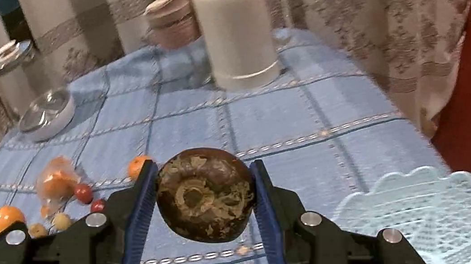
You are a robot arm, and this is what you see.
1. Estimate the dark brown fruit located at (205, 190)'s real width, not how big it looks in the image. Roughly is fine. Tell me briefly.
4 centimeters, roughly.
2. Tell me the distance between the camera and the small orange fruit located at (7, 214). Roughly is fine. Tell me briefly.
Its depth is about 20 centimeters.
